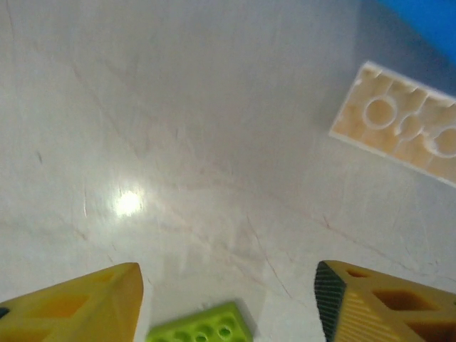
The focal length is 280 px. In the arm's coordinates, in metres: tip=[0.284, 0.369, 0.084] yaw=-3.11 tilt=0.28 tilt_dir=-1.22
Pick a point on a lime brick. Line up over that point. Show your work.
Lime brick: at (199, 329)
Spot straight below the gripper: (239, 210)
Offset right in the picture: about -0.023 m
Offset up in the picture: about -0.073 m
Picture right, in the arm's axes = (cos(yaw), sin(yaw)) = (cos(-3.11), sin(-3.11)) = (-1.000, -0.032)
Picture up, in the arm's axes = (-sin(yaw), cos(yaw)) = (0.032, -1.000)
Move = offset right * picture right + offset up * picture up = -0.023 * (-1.000, -0.032) + (-0.073) * (0.032, -1.000) = (0.021, 0.074) m
New position = tip + move = (0.284, 0.369) + (0.021, 0.074) = (0.305, 0.443) m
Length of the move = sqrt(0.021^2 + 0.074^2) = 0.077 m
Lined up already (within 0.02 m)? 0.077 >= 0.02, so no
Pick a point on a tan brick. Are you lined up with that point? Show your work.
Tan brick: at (399, 132)
Spot straight below the gripper: (239, 210)
Offset right in the picture: about 0.070 m
Offset up in the picture: about 0.046 m
Picture right, in the arm's axes = (cos(yaw), sin(yaw)) = (cos(-3.11), sin(-3.11)) = (-1.000, -0.032)
Picture up, in the arm's axes = (-sin(yaw), cos(yaw)) = (0.032, -1.000)
Move = offset right * picture right + offset up * picture up = 0.070 * (-1.000, -0.032) + 0.046 * (0.032, -1.000) = (-0.069, -0.048) m
New position = tip + move = (0.284, 0.369) + (-0.069, -0.048) = (0.215, 0.321) m
Length of the move = sqrt((-0.069)^2 + (-0.048)^2) = 0.084 m
Lined up (within 0.02 m)? 0.084 >= 0.02, so no
